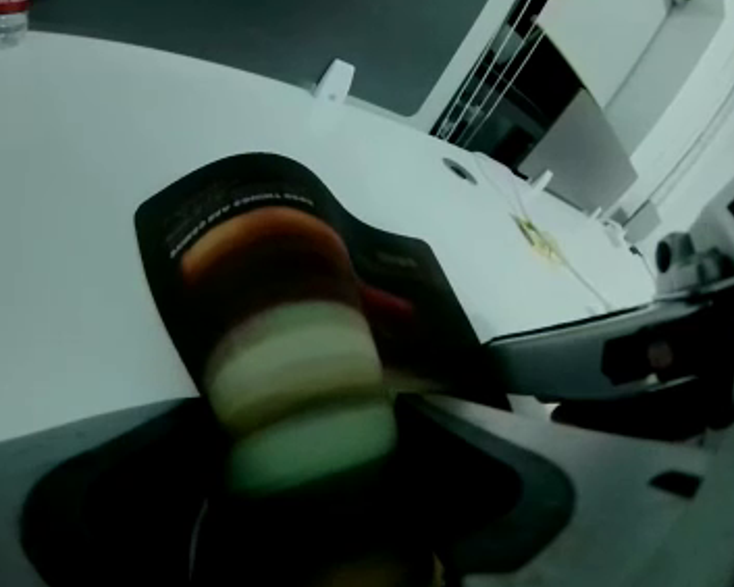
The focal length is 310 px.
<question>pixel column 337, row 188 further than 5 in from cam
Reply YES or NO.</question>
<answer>YES</answer>
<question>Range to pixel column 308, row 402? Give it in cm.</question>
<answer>10.2 cm</answer>
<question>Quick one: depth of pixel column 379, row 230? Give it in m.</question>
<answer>0.238 m</answer>
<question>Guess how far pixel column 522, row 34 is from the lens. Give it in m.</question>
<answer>0.650 m</answer>
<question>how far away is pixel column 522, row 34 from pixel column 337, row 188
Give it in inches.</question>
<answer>33.7 in</answer>
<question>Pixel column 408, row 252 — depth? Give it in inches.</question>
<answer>9.4 in</answer>
